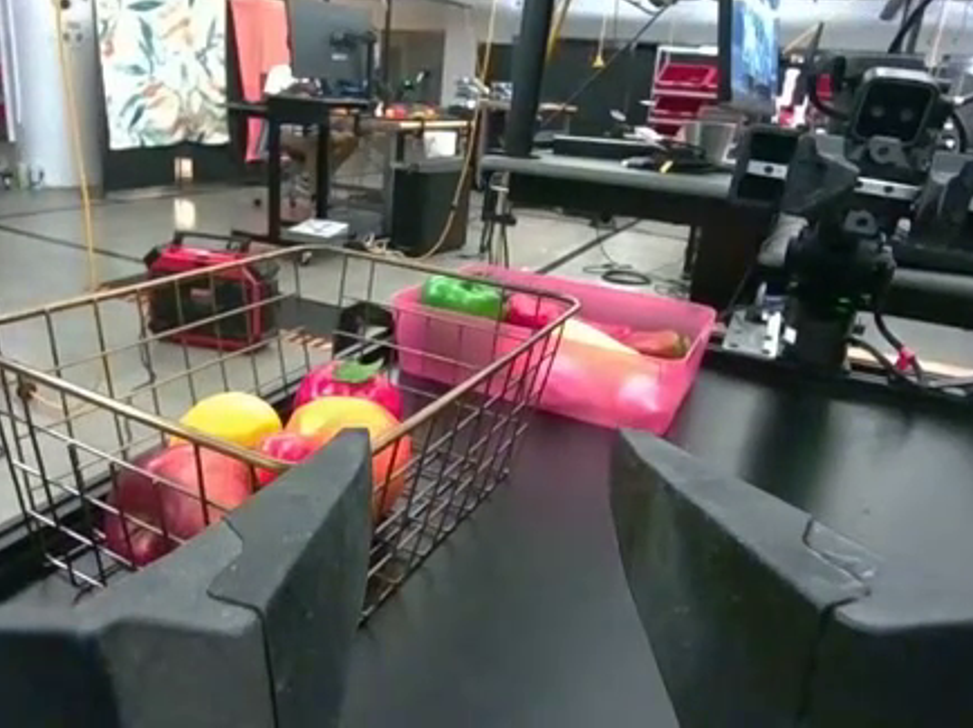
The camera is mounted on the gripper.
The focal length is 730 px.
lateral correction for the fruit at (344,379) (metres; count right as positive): -0.065
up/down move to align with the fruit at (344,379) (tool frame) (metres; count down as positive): 0.132
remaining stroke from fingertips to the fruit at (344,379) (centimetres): 33.0
